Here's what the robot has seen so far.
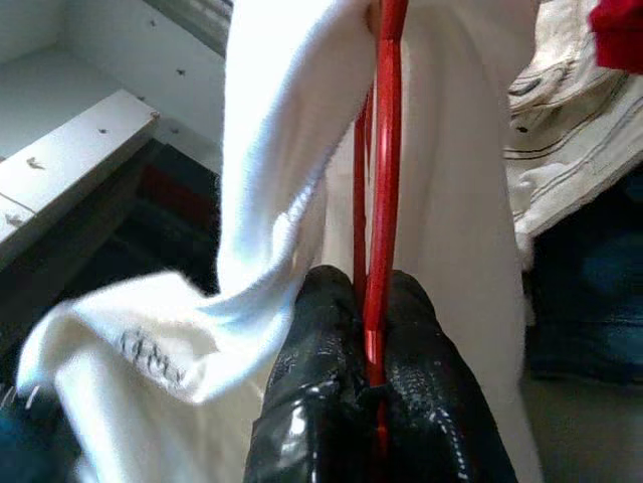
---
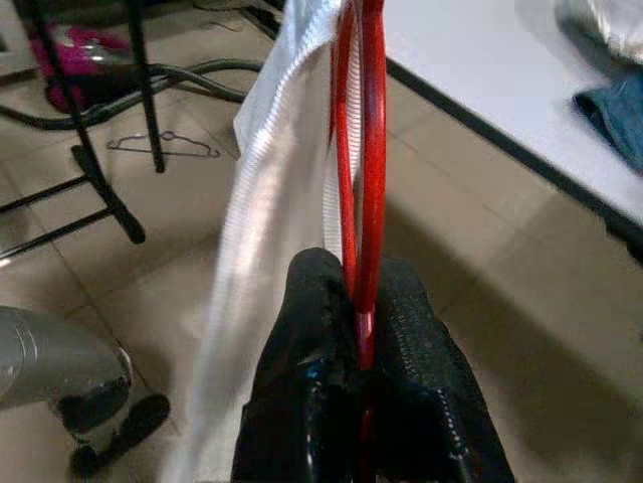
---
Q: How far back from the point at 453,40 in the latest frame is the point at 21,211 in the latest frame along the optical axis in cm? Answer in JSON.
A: {"answer_cm": 61.5}
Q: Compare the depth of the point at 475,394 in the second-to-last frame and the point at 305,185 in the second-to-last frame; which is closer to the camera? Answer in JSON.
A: {"answer": "point at 475,394 in the second-to-last frame"}
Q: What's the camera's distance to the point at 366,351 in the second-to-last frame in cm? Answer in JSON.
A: {"answer_cm": 6.5}
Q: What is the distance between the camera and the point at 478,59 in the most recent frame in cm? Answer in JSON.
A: {"answer_cm": 38.9}
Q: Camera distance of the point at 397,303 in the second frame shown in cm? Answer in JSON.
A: {"answer_cm": 6.7}
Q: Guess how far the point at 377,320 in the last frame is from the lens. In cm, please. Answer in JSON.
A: {"answer_cm": 6.7}
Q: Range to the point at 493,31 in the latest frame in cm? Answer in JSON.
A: {"answer_cm": 42.9}
